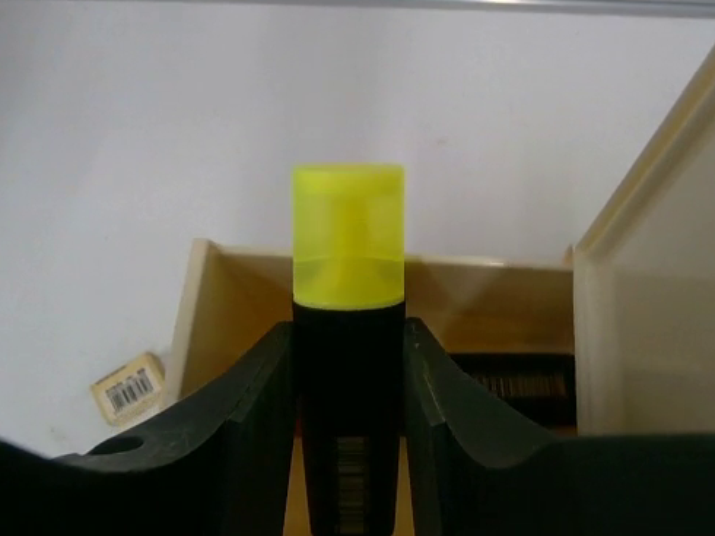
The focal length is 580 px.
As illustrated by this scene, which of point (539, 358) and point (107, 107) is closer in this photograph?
point (539, 358)

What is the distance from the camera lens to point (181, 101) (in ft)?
1.169

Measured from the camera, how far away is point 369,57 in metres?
0.361

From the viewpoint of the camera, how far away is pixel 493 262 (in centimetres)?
13.9

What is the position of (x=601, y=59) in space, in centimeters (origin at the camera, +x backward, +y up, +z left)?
(-35.0, 13.0, -15.2)

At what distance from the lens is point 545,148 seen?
0.329 m

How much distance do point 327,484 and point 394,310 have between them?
0.046 metres

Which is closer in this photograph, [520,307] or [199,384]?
[199,384]

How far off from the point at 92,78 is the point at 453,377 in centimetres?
35.2

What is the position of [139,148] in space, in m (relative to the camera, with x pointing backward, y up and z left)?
(-0.345, 0.071, 0.130)

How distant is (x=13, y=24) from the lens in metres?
0.389

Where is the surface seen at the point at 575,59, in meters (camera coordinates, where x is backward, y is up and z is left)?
(-0.351, 0.130, -0.136)

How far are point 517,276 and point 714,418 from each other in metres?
0.074

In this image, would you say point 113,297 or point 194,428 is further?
point 113,297

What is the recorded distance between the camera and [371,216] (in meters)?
0.133

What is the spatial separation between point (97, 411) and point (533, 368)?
216 mm

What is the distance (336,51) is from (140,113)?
127 mm

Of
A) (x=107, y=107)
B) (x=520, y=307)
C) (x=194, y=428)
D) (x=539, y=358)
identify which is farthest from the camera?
(x=107, y=107)

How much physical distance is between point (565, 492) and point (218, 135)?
1.116 ft

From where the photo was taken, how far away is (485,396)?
0.094 meters

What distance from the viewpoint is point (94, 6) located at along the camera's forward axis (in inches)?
15.37

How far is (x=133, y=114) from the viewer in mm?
354

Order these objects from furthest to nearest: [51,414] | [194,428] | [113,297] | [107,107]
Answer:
1. [107,107]
2. [113,297]
3. [51,414]
4. [194,428]
